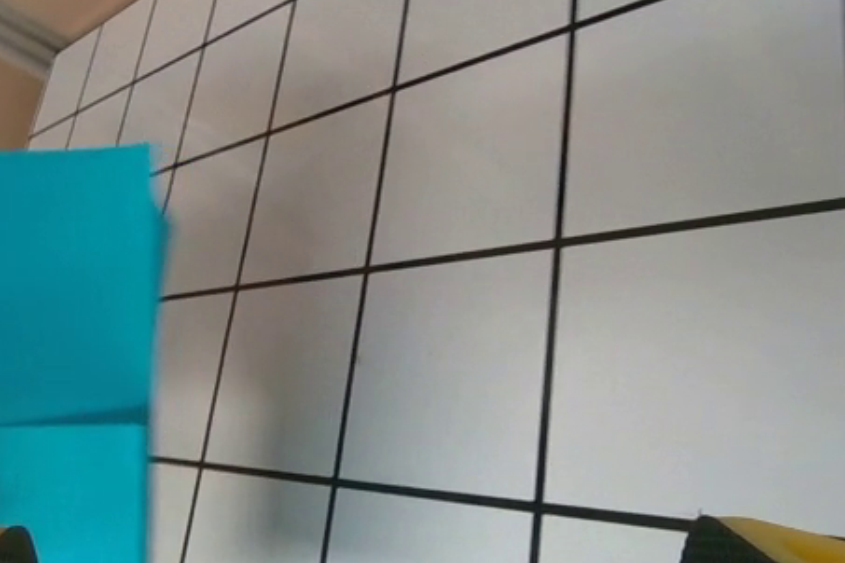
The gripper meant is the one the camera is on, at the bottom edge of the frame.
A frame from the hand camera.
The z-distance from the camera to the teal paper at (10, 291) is 0.237m.
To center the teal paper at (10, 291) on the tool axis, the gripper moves 0.110m left and 0.034m down.
